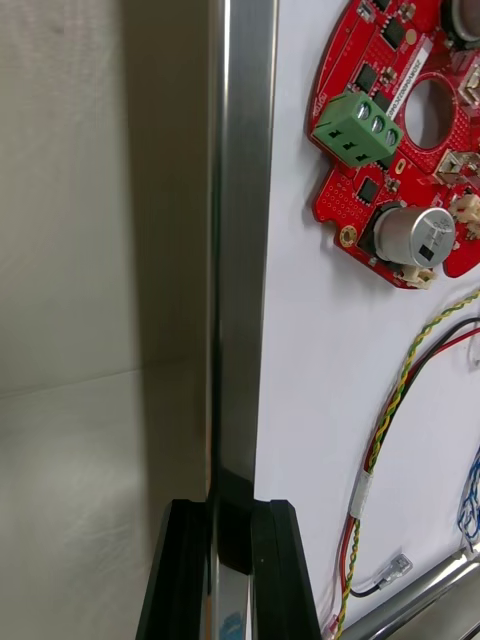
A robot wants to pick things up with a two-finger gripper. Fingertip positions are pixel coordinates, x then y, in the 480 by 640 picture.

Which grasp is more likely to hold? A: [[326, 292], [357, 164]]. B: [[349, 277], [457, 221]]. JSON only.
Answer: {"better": "B", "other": "misses"}

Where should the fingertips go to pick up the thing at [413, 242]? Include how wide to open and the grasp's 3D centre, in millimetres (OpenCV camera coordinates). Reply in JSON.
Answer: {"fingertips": [[382, 286], [444, 203]], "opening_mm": 50, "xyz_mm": [89, -36, 192]}

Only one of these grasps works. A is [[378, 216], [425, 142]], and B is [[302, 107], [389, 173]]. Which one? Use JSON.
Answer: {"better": "B", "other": "misses"}

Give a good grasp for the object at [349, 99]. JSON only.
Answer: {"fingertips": [[330, 173], [381, 89]]}

